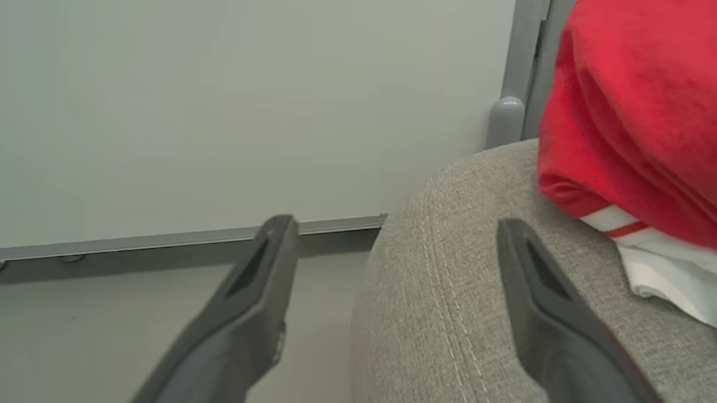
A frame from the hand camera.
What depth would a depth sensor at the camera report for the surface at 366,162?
588 mm
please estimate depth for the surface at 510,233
102 mm
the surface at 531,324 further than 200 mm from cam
no
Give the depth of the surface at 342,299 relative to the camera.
633 mm
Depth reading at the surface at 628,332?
171 mm
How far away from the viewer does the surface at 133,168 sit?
560 mm
